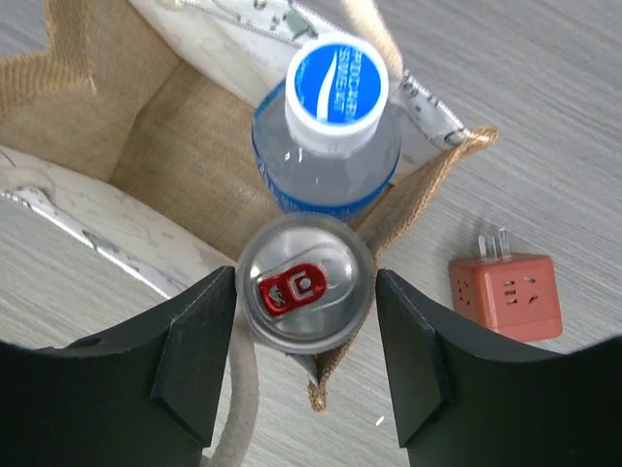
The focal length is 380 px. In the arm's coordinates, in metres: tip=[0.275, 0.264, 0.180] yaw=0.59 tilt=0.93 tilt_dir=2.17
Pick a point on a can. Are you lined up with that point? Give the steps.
Can: at (303, 284)
Where the gripper would land if lowered straight down: (305, 279)
Offset right in the picture ≈ -0.001 m
Offset up in the picture ≈ -0.001 m
Picture right, in the arm's axes = (cos(yaw), sin(yaw)) = (cos(0.59), sin(0.59)) = (0.831, 0.556)
Picture up, in the arm's axes = (-sin(yaw), cos(yaw)) = (-0.556, 0.831)
Move = offset right * picture right + offset up * picture up = -0.001 * (0.831, 0.556) + (-0.001) * (-0.556, 0.831) = (0.000, -0.001) m
Goal = tip + move = (0.275, 0.264) + (0.000, -0.001) = (0.275, 0.263) m
Length of the move = sqrt(0.000^2 + (-0.001)^2) = 0.001 m
Lined up (within 0.02 m)? 0.001 < 0.02, so yes
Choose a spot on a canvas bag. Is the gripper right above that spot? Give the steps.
Canvas bag: at (180, 131)
Where the gripper would land if lowered straight down: (305, 279)
Offset right in the picture ≈ -0.106 m
Offset up in the picture ≈ 0.107 m
Picture right, in the arm's axes = (cos(yaw), sin(yaw)) = (cos(0.59), sin(0.59)) = (0.831, 0.556)
Picture up, in the arm's axes = (-sin(yaw), cos(yaw)) = (-0.556, 0.831)
Move = offset right * picture right + offset up * picture up = -0.106 * (0.831, 0.556) + 0.107 * (-0.556, 0.831) = (-0.148, 0.030) m
Goal = tip + move = (0.275, 0.264) + (-0.148, 0.030) = (0.127, 0.294) m
Length of the move = sqrt((-0.148)^2 + 0.030^2) = 0.151 m
Lined up (within 0.02 m)? 0.151 >= 0.02, so no
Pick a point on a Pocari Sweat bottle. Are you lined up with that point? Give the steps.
Pocari Sweat bottle: at (330, 127)
Where the gripper would land if lowered straight down: (305, 279)
Offset right in the picture ≈ 0.008 m
Offset up in the picture ≈ 0.045 m
Picture right, in the arm's axes = (cos(yaw), sin(yaw)) = (cos(0.59), sin(0.59)) = (0.831, 0.556)
Picture up, in the arm's axes = (-sin(yaw), cos(yaw)) = (-0.556, 0.831)
Move = offset right * picture right + offset up * picture up = 0.008 * (0.831, 0.556) + 0.045 * (-0.556, 0.831) = (-0.018, 0.042) m
Goal = tip + move = (0.275, 0.264) + (-0.018, 0.042) = (0.257, 0.306) m
Length of the move = sqrt((-0.018)^2 + 0.042^2) = 0.046 m
Lined up (within 0.02 m)? 0.046 >= 0.02, so no
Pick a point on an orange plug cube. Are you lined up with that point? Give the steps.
Orange plug cube: at (505, 293)
Where the gripper would land if lowered straight down: (305, 279)
Offset right in the picture ≈ 0.133 m
Offset up in the picture ≈ -0.016 m
Picture right, in the arm's axes = (cos(yaw), sin(yaw)) = (cos(0.59), sin(0.59)) = (0.831, 0.556)
Picture up, in the arm's axes = (-sin(yaw), cos(yaw)) = (-0.556, 0.831)
Move = offset right * picture right + offset up * picture up = 0.133 * (0.831, 0.556) + (-0.016) * (-0.556, 0.831) = (0.119, 0.061) m
Goal = tip + move = (0.275, 0.264) + (0.119, 0.061) = (0.394, 0.325) m
Length of the move = sqrt(0.119^2 + 0.061^2) = 0.134 m
Lined up (within 0.02 m)? 0.134 >= 0.02, so no
